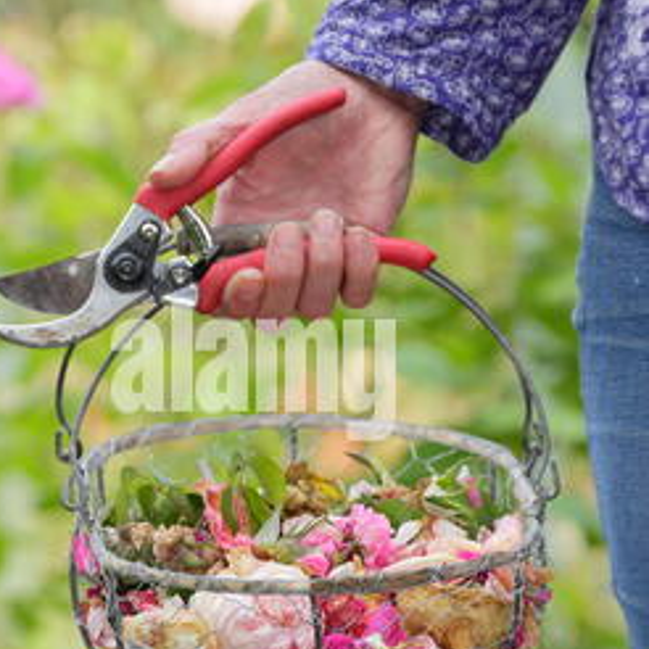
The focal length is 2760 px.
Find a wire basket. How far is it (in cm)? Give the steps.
Location: (304, 629)
Edges: (88, 645), (547, 592)
Span in the image = sqrt((547 - 88)^2 + (645 - 592)^2) = 462 px
Real span ≈ 21.0 cm
Distance from the camera = focal length * real span / span in the image = 2760 * 21.0 / 462 = 125.5 cm
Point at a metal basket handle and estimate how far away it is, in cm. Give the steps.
Location: (531, 399)
Edges: (56, 410), (536, 399)
Span in the image = sqrt((536 - 56)^2 + (410 - 399)^2) = 480 px
Real span ≈ 24.2 cm
Distance from the camera = focal length * real span / span in the image = 2760 * 24.2 / 480 = 139.2 cm
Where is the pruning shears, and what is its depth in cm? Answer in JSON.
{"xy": [167, 251], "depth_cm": 135.8}
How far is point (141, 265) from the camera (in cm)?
132.1
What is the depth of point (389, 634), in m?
1.246
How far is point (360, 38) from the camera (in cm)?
138.0
